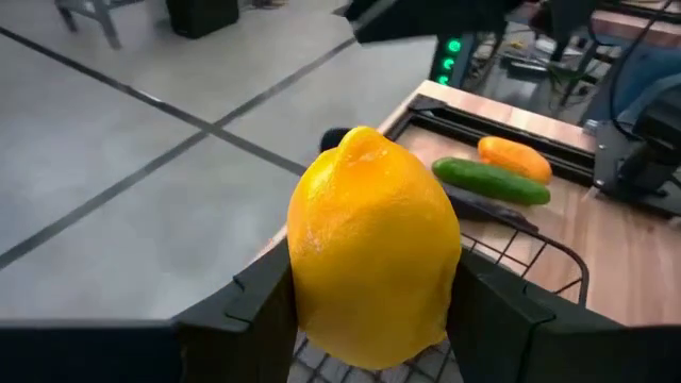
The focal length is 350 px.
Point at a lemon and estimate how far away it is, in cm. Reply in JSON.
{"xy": [372, 250], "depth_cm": 7.8}
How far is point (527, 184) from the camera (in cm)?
48.7
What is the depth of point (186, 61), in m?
2.70
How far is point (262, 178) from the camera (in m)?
1.77
